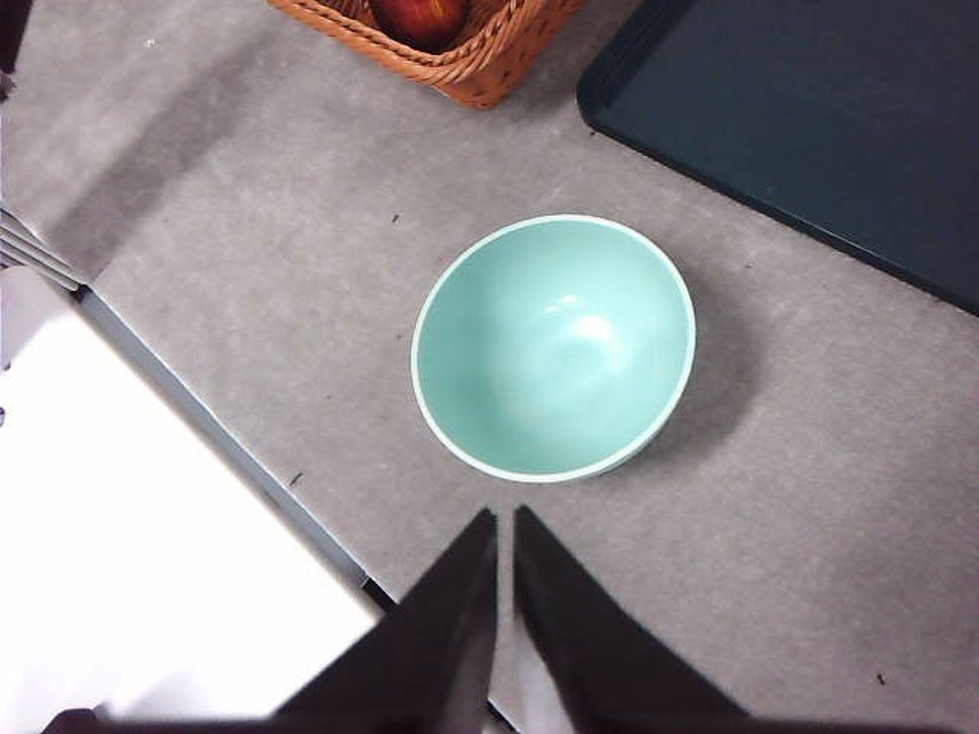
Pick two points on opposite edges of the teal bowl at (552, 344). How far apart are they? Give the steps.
True size ~ 11.9 cm
Edges: (412, 349), (693, 349)
Size in the image = 693 - 412 = 281 px
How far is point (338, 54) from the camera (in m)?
0.468
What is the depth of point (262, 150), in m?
0.456
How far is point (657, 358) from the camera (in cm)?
30.2
